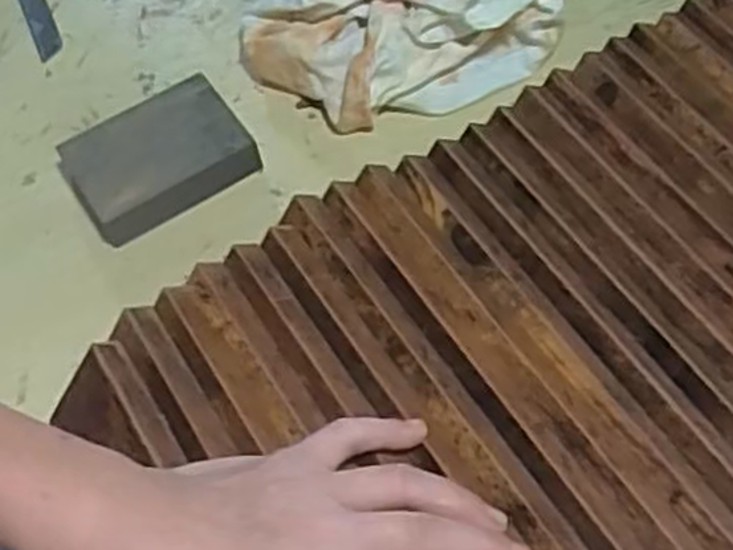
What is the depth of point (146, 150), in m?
0.54
